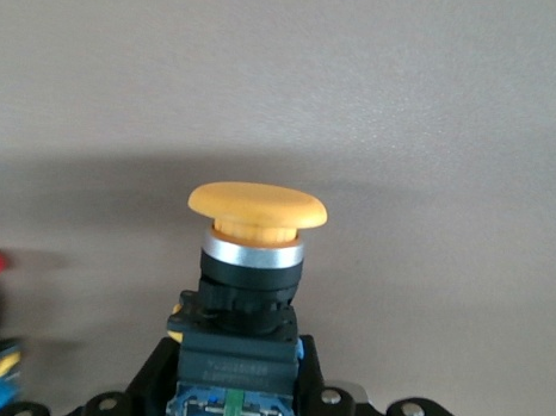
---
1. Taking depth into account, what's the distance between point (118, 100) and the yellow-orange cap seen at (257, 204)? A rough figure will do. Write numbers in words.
Nine centimetres
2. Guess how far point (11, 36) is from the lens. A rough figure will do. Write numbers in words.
Seventeen centimetres
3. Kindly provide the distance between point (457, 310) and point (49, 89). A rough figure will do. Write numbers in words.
Nineteen centimetres
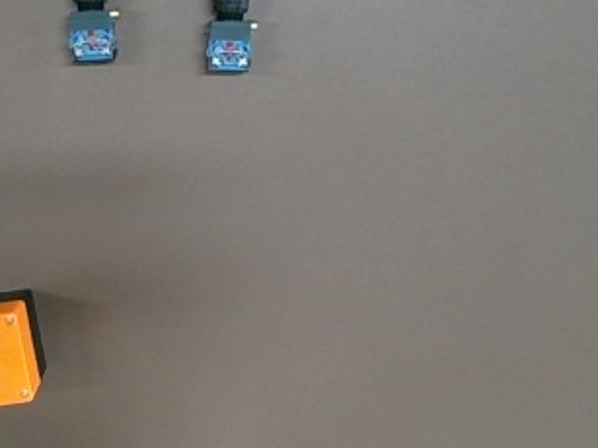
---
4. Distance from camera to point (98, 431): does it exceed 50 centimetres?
Yep
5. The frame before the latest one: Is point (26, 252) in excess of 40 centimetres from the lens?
Nope
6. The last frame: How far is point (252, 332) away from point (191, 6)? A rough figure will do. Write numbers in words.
Twenty-nine centimetres
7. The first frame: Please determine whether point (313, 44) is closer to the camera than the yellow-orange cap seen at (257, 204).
Nope
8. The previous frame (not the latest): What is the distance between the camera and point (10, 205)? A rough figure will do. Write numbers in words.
Eighteen centimetres
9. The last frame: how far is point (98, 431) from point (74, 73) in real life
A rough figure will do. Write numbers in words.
Thirty-three centimetres
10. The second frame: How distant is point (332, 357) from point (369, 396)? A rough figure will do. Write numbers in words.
Five centimetres
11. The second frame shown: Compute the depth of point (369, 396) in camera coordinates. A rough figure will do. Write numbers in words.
Seventy-one centimetres
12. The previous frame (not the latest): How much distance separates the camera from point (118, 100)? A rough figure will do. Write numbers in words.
Eighteen centimetres
